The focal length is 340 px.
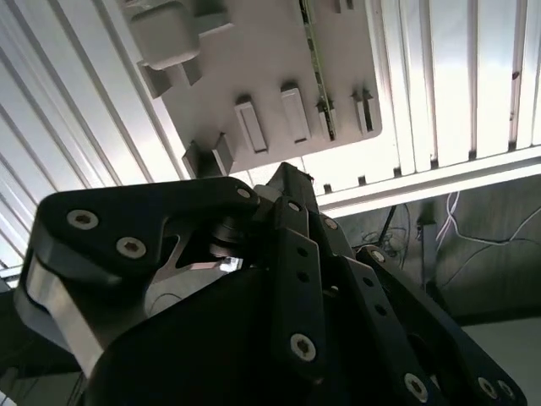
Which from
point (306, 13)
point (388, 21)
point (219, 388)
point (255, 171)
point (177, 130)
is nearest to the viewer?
point (219, 388)

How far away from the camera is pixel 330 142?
35.3 cm

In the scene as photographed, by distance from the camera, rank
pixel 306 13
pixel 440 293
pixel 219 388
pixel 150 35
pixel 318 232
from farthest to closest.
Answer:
pixel 440 293
pixel 306 13
pixel 150 35
pixel 318 232
pixel 219 388

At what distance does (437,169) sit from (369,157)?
0.255ft

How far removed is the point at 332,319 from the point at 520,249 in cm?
176.9

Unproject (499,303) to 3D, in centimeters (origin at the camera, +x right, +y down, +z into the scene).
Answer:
(114.0, 51.0, 164.1)

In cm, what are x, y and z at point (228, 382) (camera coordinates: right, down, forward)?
(-0.7, 3.3, 6.0)

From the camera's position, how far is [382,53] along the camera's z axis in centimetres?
31.2

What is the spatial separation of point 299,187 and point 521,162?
339 millimetres

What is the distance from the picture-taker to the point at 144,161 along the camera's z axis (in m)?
0.38

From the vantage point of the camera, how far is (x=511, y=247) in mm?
1460

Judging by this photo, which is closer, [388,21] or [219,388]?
[219,388]

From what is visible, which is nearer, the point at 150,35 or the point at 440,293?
the point at 150,35

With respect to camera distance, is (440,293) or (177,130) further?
(440,293)

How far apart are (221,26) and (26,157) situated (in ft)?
0.94

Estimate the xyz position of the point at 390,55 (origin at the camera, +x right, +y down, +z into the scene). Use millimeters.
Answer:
(114, -136, 313)

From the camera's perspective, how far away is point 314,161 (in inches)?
14.73

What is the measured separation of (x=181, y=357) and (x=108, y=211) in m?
0.04

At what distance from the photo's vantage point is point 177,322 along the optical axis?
0.218ft

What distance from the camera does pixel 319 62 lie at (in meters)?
0.31

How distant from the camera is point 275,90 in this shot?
1.071 feet

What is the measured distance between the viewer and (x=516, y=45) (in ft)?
0.99
